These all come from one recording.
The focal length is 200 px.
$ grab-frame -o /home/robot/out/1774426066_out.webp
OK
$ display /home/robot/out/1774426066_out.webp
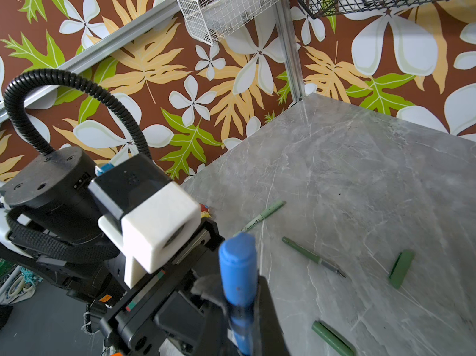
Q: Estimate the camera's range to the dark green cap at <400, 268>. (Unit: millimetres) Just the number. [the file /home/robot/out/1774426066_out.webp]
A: 304
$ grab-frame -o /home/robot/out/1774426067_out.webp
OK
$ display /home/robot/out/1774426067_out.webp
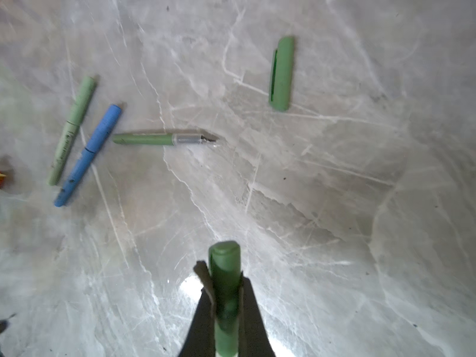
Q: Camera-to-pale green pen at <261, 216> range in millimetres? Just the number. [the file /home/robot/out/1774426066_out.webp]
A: 467
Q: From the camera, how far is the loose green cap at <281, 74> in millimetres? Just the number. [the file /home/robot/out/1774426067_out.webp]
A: 173
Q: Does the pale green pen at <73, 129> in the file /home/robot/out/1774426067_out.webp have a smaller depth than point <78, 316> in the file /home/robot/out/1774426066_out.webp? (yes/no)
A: Yes.
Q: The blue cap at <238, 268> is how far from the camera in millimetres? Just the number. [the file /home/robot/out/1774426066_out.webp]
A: 64
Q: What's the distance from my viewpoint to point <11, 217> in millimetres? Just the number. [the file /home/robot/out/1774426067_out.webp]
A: 259
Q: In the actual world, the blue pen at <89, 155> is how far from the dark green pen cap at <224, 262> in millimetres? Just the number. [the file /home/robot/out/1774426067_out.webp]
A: 225
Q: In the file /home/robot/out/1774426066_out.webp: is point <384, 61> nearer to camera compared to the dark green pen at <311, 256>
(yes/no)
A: No.
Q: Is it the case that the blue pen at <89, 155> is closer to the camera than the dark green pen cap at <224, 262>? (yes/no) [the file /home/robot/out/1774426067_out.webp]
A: No.
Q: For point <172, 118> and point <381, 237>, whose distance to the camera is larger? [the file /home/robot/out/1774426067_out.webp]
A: point <172, 118>
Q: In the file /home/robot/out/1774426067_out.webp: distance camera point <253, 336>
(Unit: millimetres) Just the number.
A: 63
